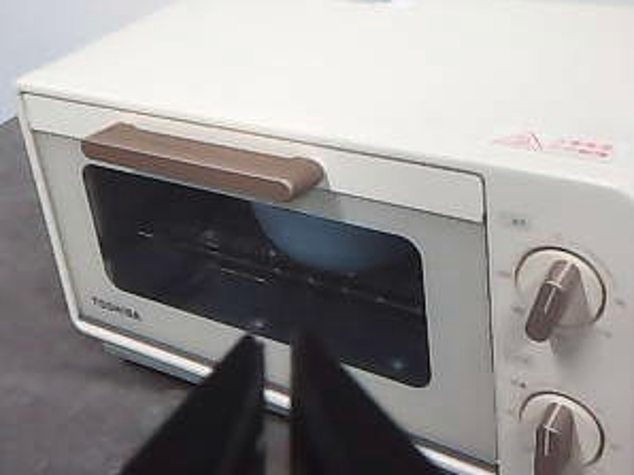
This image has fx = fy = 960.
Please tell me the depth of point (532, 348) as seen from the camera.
~431 millimeters
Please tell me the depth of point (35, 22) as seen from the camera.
~1056 millimeters
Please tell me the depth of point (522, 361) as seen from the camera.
~437 millimeters
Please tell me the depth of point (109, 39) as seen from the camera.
~595 millimeters
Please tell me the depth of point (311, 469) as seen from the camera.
~99 millimeters
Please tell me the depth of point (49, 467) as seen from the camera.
~565 millimeters
